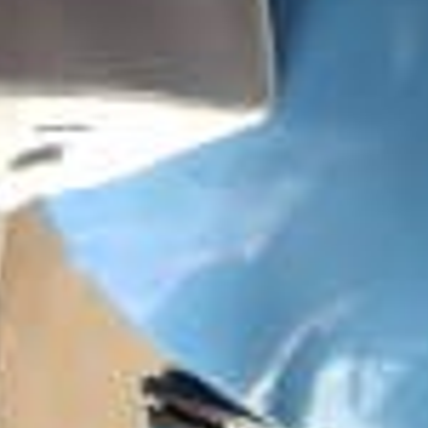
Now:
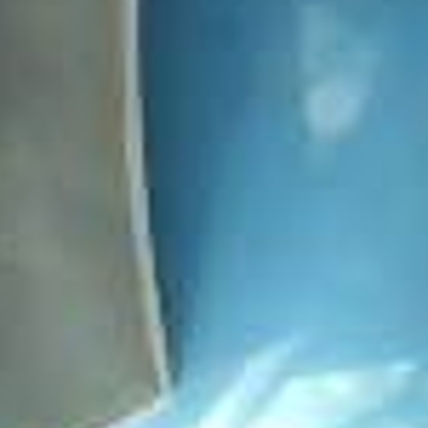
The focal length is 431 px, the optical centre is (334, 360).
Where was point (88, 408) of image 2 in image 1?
[205, 65]
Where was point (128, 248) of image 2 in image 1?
out of view
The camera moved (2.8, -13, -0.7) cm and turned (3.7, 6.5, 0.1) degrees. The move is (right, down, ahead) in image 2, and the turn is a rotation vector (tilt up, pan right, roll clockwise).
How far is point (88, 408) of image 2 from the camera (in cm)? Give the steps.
In image 1: (205, 65)
Lens distortion: too large to triangulate
Depth by eye ~ 15.8 cm
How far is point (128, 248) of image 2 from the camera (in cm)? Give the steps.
In image 1: out of view, so can't triangulate
Depth by eye ~ 17.2 cm
